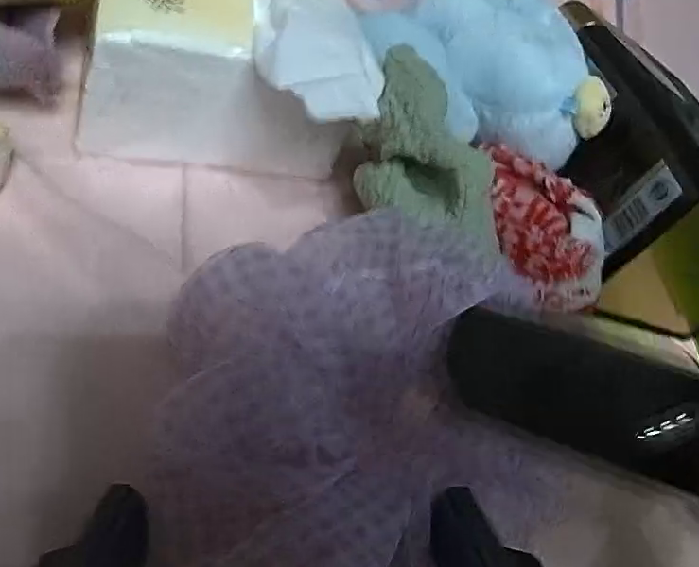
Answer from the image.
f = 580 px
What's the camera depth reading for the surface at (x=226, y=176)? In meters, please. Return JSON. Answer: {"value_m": 0.194}
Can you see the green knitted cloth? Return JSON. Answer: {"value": true}
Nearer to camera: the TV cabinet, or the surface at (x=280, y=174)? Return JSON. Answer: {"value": null}
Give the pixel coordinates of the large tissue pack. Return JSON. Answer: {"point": [183, 60]}
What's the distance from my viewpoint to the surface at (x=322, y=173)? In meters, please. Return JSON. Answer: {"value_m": 0.213}
